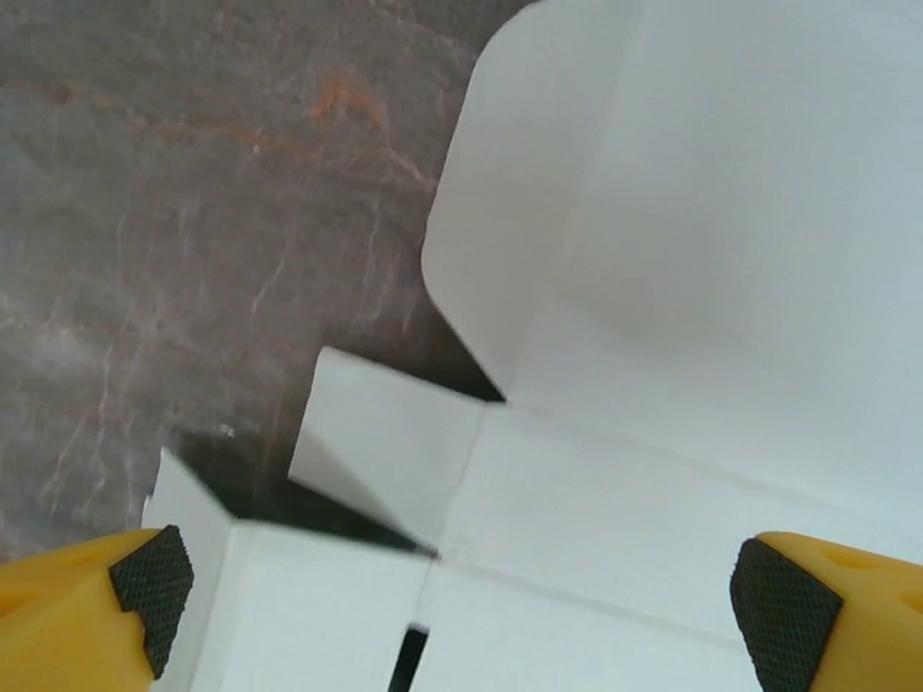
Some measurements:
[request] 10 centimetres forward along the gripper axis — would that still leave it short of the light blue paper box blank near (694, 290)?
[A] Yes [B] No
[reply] [B] No
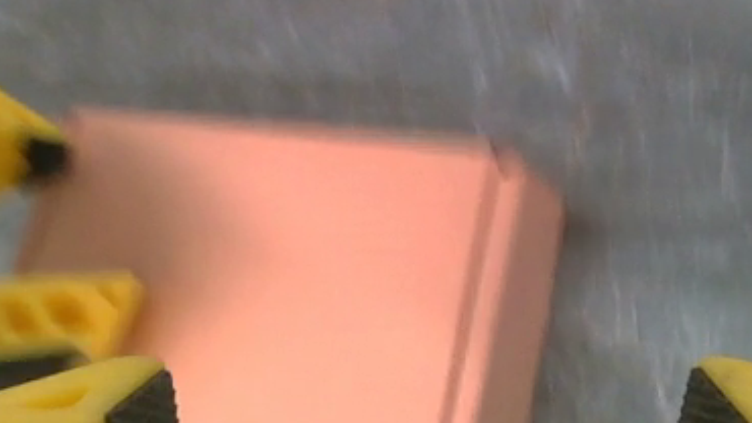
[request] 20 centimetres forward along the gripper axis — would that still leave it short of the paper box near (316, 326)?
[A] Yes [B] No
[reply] [B] No
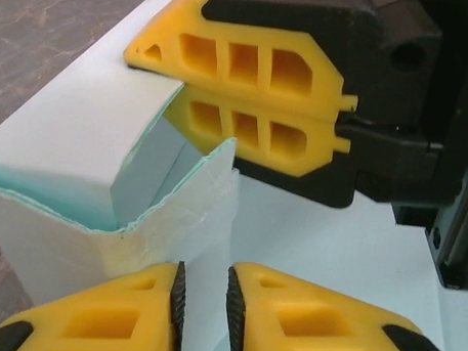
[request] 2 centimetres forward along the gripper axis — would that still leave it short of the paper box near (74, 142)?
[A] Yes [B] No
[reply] [B] No
